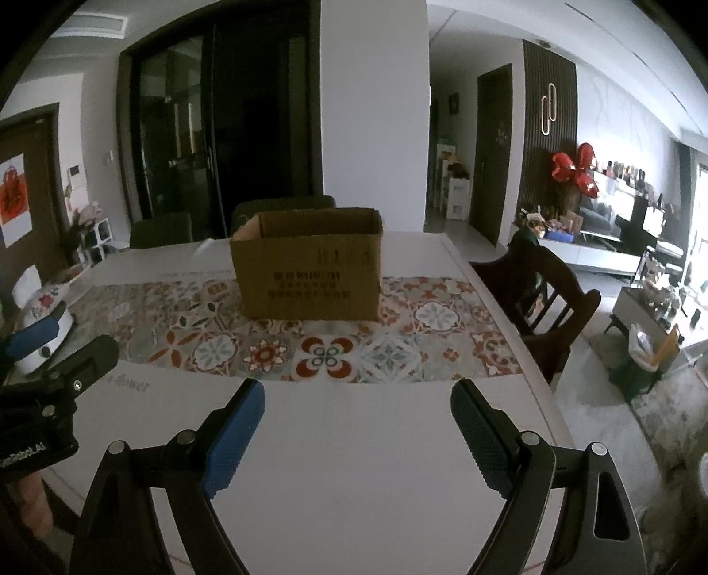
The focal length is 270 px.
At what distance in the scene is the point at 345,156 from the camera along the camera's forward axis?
1.337 metres

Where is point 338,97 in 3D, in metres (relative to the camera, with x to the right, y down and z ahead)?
(-0.107, -1.102, 1.140)

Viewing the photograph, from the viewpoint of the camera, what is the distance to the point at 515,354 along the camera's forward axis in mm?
370

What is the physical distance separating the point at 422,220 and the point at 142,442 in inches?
63.88

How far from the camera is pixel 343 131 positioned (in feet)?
4.118

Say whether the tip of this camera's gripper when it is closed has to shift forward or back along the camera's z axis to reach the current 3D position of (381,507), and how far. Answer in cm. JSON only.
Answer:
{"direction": "forward", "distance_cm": 7.6}

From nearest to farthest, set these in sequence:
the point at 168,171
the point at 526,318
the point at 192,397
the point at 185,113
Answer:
the point at 192,397 → the point at 526,318 → the point at 185,113 → the point at 168,171

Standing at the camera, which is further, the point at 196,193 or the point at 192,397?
the point at 196,193

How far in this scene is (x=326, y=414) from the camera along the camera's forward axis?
29.9 centimetres

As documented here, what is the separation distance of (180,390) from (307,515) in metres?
0.248

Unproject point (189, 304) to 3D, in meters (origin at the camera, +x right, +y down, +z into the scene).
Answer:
(-0.356, 0.000, 0.498)

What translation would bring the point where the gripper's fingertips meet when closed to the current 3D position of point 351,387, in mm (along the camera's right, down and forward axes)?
(-10, 68, 204)

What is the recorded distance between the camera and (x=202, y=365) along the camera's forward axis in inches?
14.03

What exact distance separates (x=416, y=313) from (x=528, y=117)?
2.487m

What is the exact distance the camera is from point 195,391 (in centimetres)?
31.4

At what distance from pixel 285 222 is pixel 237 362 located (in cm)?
27.4

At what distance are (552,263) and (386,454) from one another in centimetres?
57.3

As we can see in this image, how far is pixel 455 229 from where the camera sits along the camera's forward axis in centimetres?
315.0

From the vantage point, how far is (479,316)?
1.490ft

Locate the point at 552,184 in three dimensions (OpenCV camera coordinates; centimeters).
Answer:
(186.6, -115.8, 195.3)

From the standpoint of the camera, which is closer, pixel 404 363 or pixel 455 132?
pixel 404 363

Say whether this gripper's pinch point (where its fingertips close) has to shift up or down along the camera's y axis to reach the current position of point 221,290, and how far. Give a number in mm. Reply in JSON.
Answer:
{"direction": "up", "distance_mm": 67}

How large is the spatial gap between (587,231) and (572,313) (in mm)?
2638

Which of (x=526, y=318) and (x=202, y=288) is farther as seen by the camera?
(x=526, y=318)

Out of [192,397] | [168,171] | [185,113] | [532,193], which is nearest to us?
[192,397]

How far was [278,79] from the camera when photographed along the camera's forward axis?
1.179 m

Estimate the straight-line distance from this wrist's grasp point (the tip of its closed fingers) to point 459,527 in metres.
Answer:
0.202
